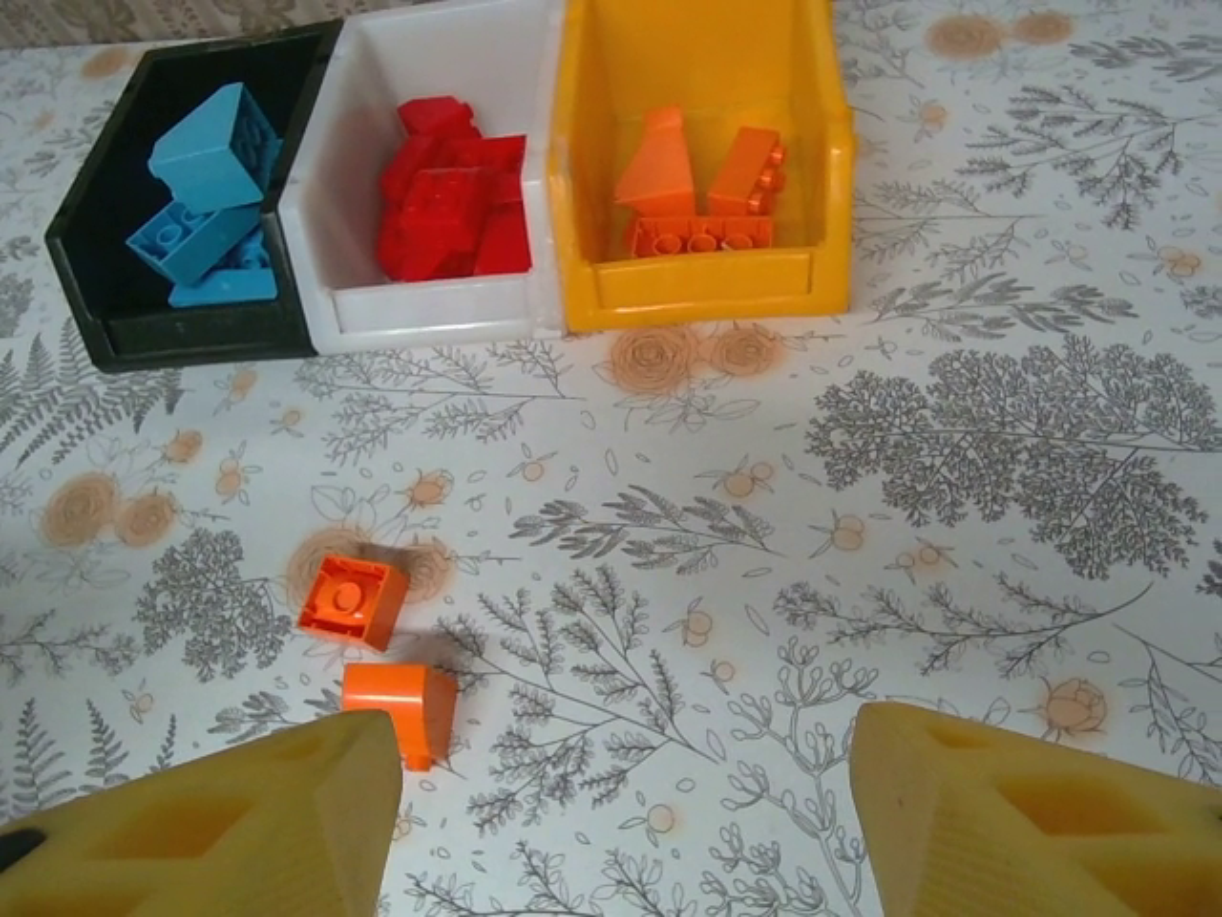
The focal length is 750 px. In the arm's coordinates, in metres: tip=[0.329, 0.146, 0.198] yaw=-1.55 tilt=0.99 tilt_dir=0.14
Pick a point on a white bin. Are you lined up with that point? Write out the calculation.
White bin: pixel (354, 115)
Going straight down, the gripper lands at: (724, 841)
Gap right in the image ~ -0.150 m
Gap up in the image ~ 0.324 m
Image right, in the arm's axes = (cos(yaw), sin(yaw)) = (cos(-1.55), sin(-1.55)) = (0.021, -1.000)
Image up, in the arm's axes = (-sin(yaw), cos(yaw)) = (1.000, 0.021)
Move = gap right * image right + gap up * image up = -0.150 * (0.021, -1.000) + 0.324 * (1.000, 0.021) = (0.321, 0.157) m
Target = tip + move = (0.329, 0.146) + (0.321, 0.157) = (0.650, 0.303) m
Length of the move = sqrt(0.321**2 + 0.157**2) = 0.357 m
Lined up (within 0.02 m)? 0.357 >= 0.02, so no
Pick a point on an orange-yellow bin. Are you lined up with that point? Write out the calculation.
Orange-yellow bin: pixel (697, 297)
Going straight down, the gripper lands at: (724, 841)
Gap right in the image ~ 0.010 m, after correcting for the viewing angle (in raw pixels, the point is left of the landing spot)
Gap up in the image ~ 0.202 m
Image right, in the arm's axes = (cos(yaw), sin(yaw)) = (cos(-1.55), sin(-1.55)) = (0.021, -1.000)
Image up, in the arm's axes = (-sin(yaw), cos(yaw)) = (1.000, 0.021)
Move = gap right * image right + gap up * image up = 0.010 * (0.021, -1.000) + 0.202 * (1.000, 0.021) = (0.202, -0.006) m
Target = tip + move = (0.329, 0.146) + (0.202, -0.006) = (0.531, 0.140) m
Length of the move = sqrt(0.202**2 + (-0.006)**2) = 0.202 m
Lined up (within 0.02 m)? 0.202 >= 0.02, so no
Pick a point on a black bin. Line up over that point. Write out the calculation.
Black bin: pixel (115, 335)
Going straight down, the gripper lands at: (724, 841)
Gap right in the image ~ -0.272 m
Gap up in the image ~ 0.225 m
Image right, in the arm's axes = (cos(yaw), sin(yaw)) = (cos(-1.55), sin(-1.55)) = (0.021, -1.000)
Image up, in the arm's axes = (-sin(yaw), cos(yaw)) = (1.000, 0.021)
Move = gap right * image right + gap up * image up = -0.272 * (0.021, -1.000) + 0.225 * (1.000, 0.021) = (0.219, 0.277) m
Target = tip + move = (0.329, 0.146) + (0.219, 0.277) = (0.548, 0.423) m
Length of the move = sqrt(0.219**2 + 0.277**2) = 0.353 m
Lined up already (within 0.02 m)? 0.353 >= 0.02, so no
